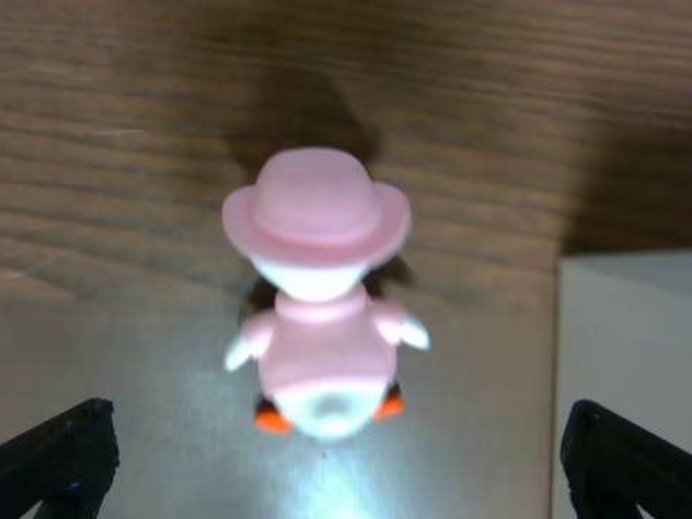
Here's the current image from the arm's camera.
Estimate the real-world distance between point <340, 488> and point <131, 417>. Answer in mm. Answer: Approximately 101 mm.
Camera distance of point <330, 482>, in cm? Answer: Approximately 22 cm.
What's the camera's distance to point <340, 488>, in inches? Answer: I'd say 9 in.
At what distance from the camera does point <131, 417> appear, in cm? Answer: It's about 20 cm away.
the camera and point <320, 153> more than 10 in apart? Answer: Nope
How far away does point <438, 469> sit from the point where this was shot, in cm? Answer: Somewhere near 22 cm.
